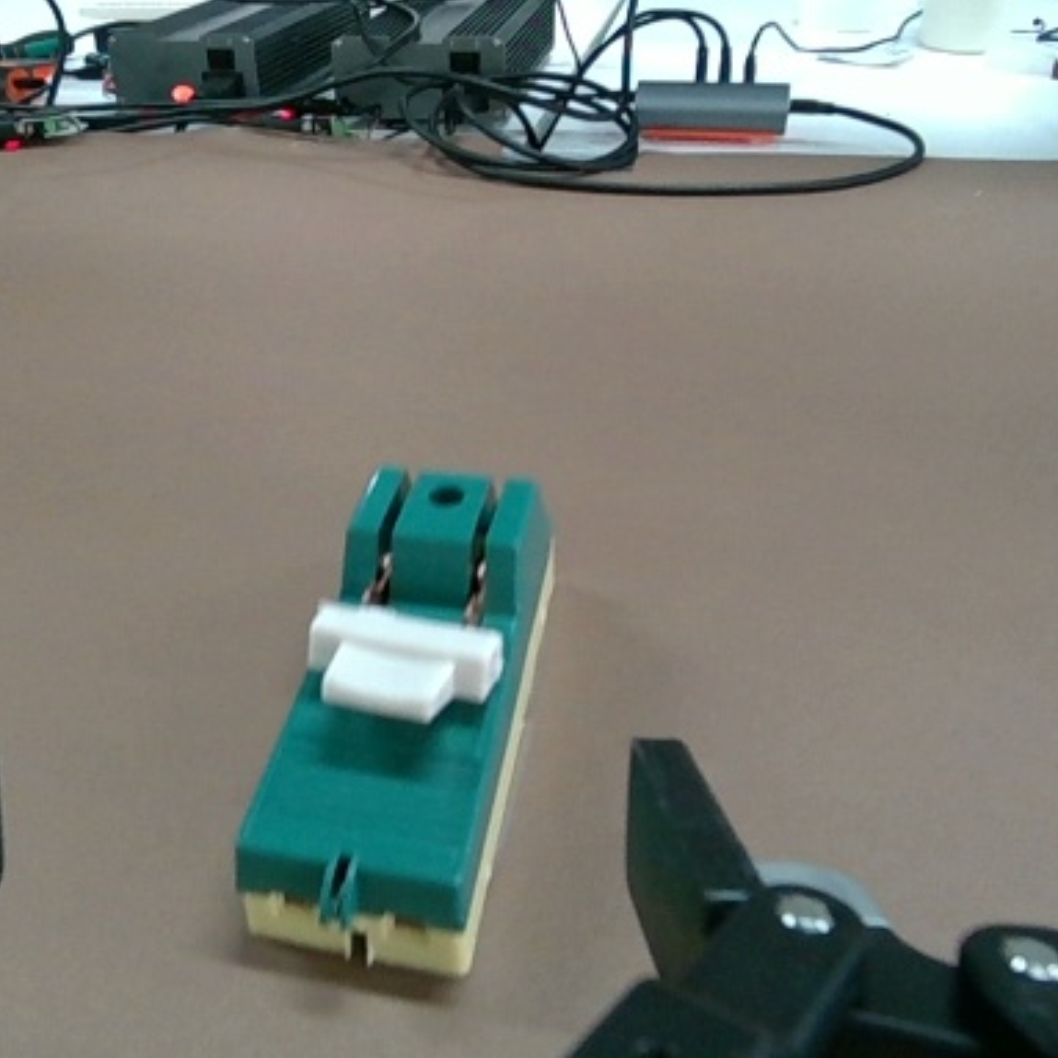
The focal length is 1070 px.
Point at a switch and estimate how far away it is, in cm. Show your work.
Location: (410, 730)
Edge pixels: (342, 955), (449, 472)
Apparent size = sqrt((449 - 342)^2 + (955 - 472)^2) = 495 px
Real size: about 10.8 cm
Distance from the camera = focal length * real size / apparent size = 1070 * 10.8 / 495 = 23.3 cm
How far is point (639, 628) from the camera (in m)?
0.28
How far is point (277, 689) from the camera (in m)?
0.27
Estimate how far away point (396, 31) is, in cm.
75.0
